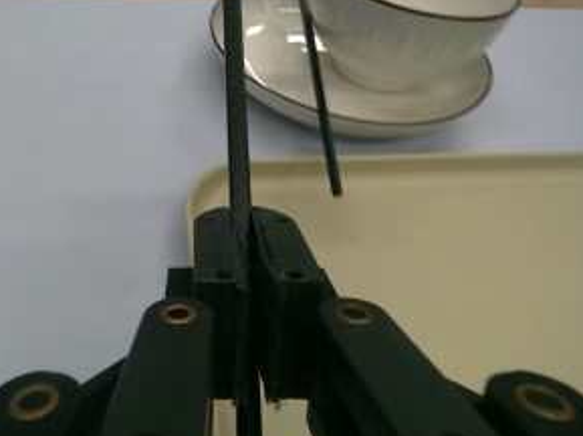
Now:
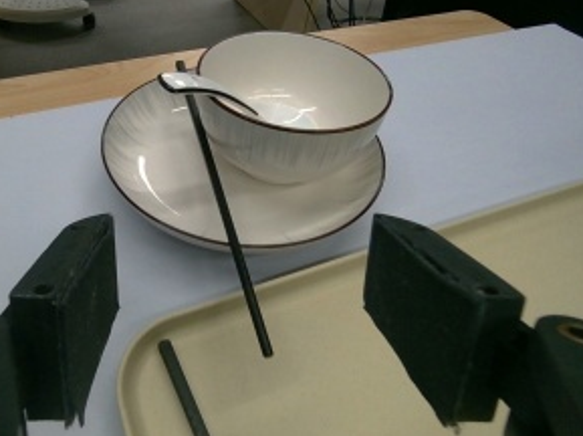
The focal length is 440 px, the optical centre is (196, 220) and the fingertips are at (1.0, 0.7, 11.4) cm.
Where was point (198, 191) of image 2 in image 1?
[295, 80]
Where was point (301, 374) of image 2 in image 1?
[360, 239]
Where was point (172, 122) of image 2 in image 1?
[278, 22]
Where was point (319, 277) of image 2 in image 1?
[399, 168]
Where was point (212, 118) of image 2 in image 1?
out of view
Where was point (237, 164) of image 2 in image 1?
[339, 59]
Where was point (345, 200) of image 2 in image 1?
[439, 112]
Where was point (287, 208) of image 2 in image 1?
[379, 110]
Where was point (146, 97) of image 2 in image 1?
out of view
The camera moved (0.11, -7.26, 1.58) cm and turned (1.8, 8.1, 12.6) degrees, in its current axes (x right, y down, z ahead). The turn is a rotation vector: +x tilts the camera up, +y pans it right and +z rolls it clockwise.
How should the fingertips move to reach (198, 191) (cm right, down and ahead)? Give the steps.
In image 1: (295, 80)
Lens distortion: small
With the camera's turn undone = (295, 80) rotated by (-1.8, -8.1, -12.6) degrees = (201, 86)
Disparity in y = 86 - 191 = -105 px
Pixels from centre = 86 - 220 = -134 px
Depth = (focal length · move down - pixels from centre · move ahead) / disparity = (440 · (-7.26) - (-134) · 1.58) / (-105) = (-3194.4 - (-211.72)) / (-105) = -2982.68 / (-105) = 28.4 cm
Right of the camera = (x - centre x) · depth / focal length = (198 - 196) · 28.4 / 440 = 0.1 cm
Down from the camera = (y - centre y) · depth / focal length = (191 - 220) · 28.4 / 440 = -1.9 cm
Offset = (right, down, depth) - fingertips = (0.1, -1.9, 28.4) - (1.0, 0.7, 11.4) = (-0.9, -2.6, 17.0) cm
Between the fingers? no
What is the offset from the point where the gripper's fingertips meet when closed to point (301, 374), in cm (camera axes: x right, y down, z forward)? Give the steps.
In image 1: (360, 239)
Lens distortion: small
With the camera's turn undone = (360, 239) rotated by (-1.8, -8.1, -12.6) degrees = (294, 224)
Disparity in y = 224 - 374 = -150 px
Pixels from centre = 224 - 220 = 4 px
Depth = (focal length · move down - pixels from centre · move ahead) / disparity = (440 · (-7.26) - 4 · 1.58) / (-150) = (-3194.4 - 6.32) / (-150) = -3200.72 / (-150) = 21.3 cm
Right of the camera = (x - centre x) · depth / focal length = (301 - 196) · 21.3 / 440 = 5.1 cm
Down from the camera = (y - centre y) · depth / focal length = (374 - 220) · 21.3 / 440 = 7.5 cm
Offset = (right, down, depth) - fingertips = (5.1, 7.5, 21.3) - (1.0, 0.7, 11.4) = (4.1, 6.8, 9.9) cm
Between the fingers? no
